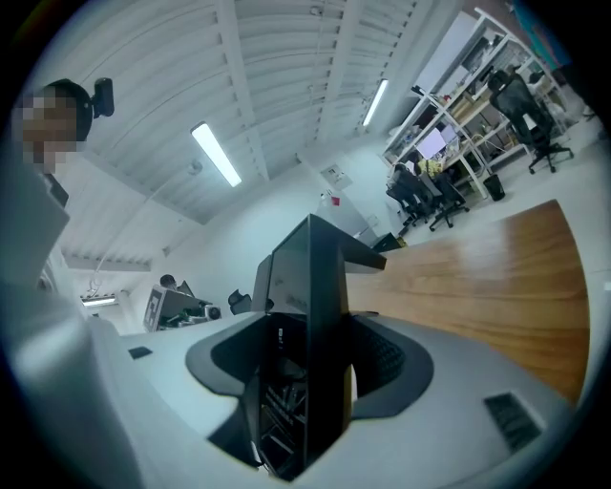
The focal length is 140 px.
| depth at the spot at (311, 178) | 9.7 feet. |
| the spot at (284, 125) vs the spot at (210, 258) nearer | The spot at (284, 125). |
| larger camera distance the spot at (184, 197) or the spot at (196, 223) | The spot at (196, 223). |
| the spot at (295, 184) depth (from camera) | 9.5 feet. |
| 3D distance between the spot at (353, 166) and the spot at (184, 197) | 11.1 feet. |
